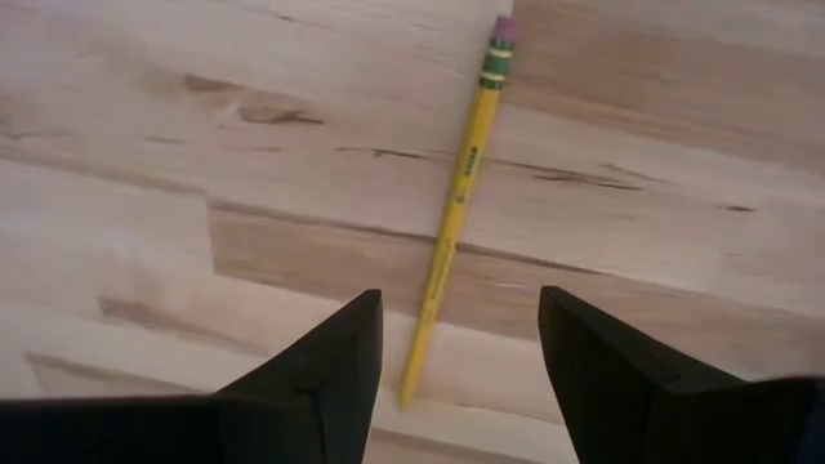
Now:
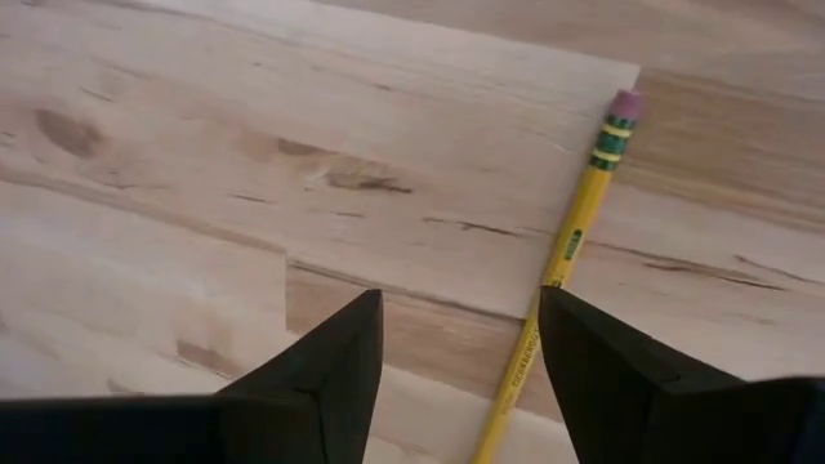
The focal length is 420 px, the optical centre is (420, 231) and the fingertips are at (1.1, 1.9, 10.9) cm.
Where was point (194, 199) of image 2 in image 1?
[101, 144]
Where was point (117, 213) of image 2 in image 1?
[15, 166]
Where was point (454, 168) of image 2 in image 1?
[361, 97]
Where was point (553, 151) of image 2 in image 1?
[448, 75]
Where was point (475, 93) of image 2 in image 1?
[373, 22]
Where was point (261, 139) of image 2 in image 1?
[166, 77]
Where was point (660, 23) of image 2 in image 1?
out of view
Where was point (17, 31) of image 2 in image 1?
out of view
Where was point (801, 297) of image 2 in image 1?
[654, 195]
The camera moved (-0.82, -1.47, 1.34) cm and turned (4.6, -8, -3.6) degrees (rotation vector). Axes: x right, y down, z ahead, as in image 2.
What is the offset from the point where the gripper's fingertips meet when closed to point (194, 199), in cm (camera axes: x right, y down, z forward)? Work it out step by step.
In image 1: (101, 144)
Lens distortion: small
Without the rotation = (101, 144) rotated by (-4.6, 8, 3.6) degrees = (193, 169)
Disparity in y = 169 - 199 = -30 px
Pixels from centre = 169 - 231 = -62 px
Depth = (focal length * move down - pixels from centre * move ahead) / disparity = (420 * (-1.47) - (-62) * 1.34) / (-30) = (-617.4 - (-83.08)) / (-30) = -534.32 / (-30) = 17.8 cm
Right of the camera = (x - centre x) * depth / focal length = (194 - 420) * 17.8 / 420 = -9.6 cm
Down from the camera = (y - centre y) * depth / focal length = (199 - 231) * 17.8 / 420 = -1.4 cm
Offset = (right, down, depth) - fingertips = (-9.6, -1.4, 17.8) - (1.1, 1.9, 10.9) = (-10.7, -3.3, 6.9) cm
Would the fingertips close on that exact spot? no
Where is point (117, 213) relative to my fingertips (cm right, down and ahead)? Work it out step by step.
In image 1: (15, 166)
Lens distortion: small
Without the rotation = (15, 166) rotated by (-4.6, 8, 3.6) degrees = (122, 185)
Disparity in y = 185 - 213 = -28 px
Pixels from centre = 185 - 231 = -46 px
Depth = (focal length * move down - pixels from centre * move ahead) / disparity = (420 * (-1.47) - (-46) * 1.34) / (-28) = (-617.4 - (-61.64)) / (-28) = -555.76 / (-28) = 19.8 cm
Right of the camera ≈ -14.5 cm
Down from the camera ≈ -0.9 cm
Offset = (right, down, depth) - fingertips = (-14.5, -0.9, 19.8) - (1.1, 1.9, 10.9) = (-15.6, -2.8, 8.9) cm
Would the fingertips close on that exact spot? no
